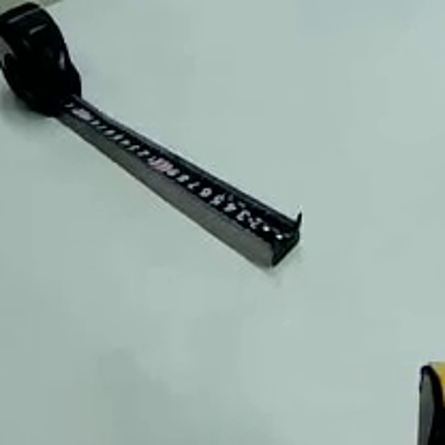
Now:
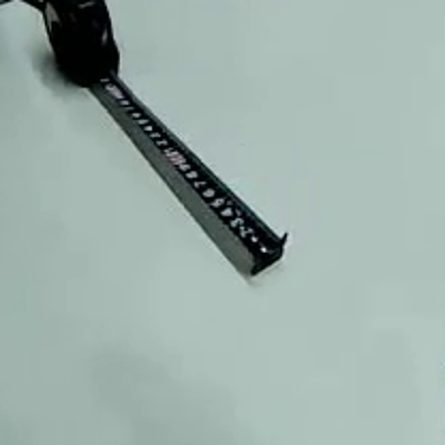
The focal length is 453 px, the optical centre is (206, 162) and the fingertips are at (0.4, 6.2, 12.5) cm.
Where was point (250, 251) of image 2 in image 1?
[265, 241]
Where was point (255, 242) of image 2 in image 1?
[268, 231]
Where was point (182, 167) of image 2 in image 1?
[171, 173]
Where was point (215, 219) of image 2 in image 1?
[218, 217]
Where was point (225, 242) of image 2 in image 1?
[235, 237]
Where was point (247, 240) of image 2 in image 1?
[259, 231]
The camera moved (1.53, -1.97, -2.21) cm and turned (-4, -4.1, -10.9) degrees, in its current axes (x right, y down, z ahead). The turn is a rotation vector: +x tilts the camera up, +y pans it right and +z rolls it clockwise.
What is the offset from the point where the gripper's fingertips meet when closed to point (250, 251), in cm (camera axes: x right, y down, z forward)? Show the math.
Same point in image 1: (265, 241)
Lens distortion: small
Corrected for the turn = (265, 241) rotated by (4, 4.1, 10.9) degrees = (284, 222)
Disparity in x = 284 - 250 = 34 px
Pixels from centre = 284 - 206 = 78 px
Depth = (focal length * move right - pixels from centre * move ahead) / disparity = (453 * 1.53 - 78 * (-2.21)) / 34 = (693.09 - (-172.38)) / 34 = 865.47 / 34 = 25.5 cm
Right of the camera = (x - centre x) * depth / focal length = (250 - 206) * 25.5 / 453 = 2.5 cm
Down from the camera = (y - centre y) * depth / focal length = (251 - 162) * 25.5 / 453 = 5.0 cm
From the fingertips = (right, down, depth) - fingertips = (2.5, 5.0, 25.5) - (0.4, 6.2, 12.5) = (2.1, -1.2, 13.0) cm
Between the fingers? no
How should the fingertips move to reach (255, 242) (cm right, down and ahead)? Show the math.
Same point in image 1: (268, 231)
Lens distortion: small
Corrected for the turn = (268, 231) rotated by (4, 4.1, 10.9) degrees = (289, 213)
Disparity in x = 289 - 255 = 34 px
Pixels from centre = 289 - 206 = 83 px
Depth = (focal length * move right - pixels from centre * move ahead) / disparity = (453 * 1.53 - 83 * (-2.21)) / 34 = (693.09 - (-183.43)) / 34 = 876.52 / 34 = 25.8 cm
Right of the camera = (x - centre x) * depth / focal length = (255 - 206) * 25.8 / 453 = 2.8 cm
Down from the camera = (y - centre y) * depth / focal length = (242 - 162) * 25.8 / 453 = 4.6 cm
From the fingertips = (right, down, depth) - fingertips = (2.8, 4.6, 25.8) - (0.4, 6.2, 12.5) = (2.4, -1.6, 13.3) cm
Between the fingers? no
